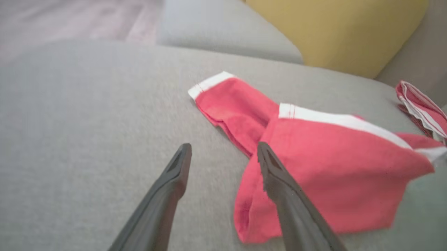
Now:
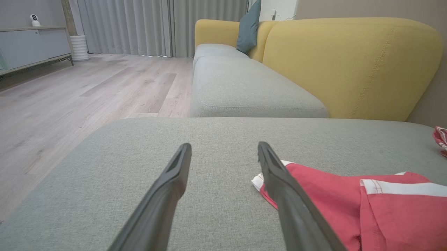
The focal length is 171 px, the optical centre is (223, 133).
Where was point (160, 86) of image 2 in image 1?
[123, 19]
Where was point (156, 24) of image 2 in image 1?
out of view
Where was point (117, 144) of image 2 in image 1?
[59, 62]
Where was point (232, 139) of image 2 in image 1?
[200, 68]
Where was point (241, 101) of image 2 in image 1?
[216, 37]
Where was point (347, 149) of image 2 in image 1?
[316, 89]
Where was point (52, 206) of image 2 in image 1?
out of view
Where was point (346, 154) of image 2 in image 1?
[314, 93]
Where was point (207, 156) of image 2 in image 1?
[169, 80]
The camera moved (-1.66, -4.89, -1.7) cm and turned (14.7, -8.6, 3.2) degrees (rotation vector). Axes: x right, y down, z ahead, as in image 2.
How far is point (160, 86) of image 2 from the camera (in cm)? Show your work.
Same point in image 1: (123, 19)
Lens distortion: small
With the camera's turn undone = (123, 19) rotated by (-14.7, 8.6, -3.2) degrees = (160, 83)
Parallax in y = 83 − 86 = -3 px, too small to triangulate
Estimated depth ≈ 180.8 cm
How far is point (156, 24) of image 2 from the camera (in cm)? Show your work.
Same point in image 1: out of view, so can't triangulate
Estimated depth ≈ 316.0 cm
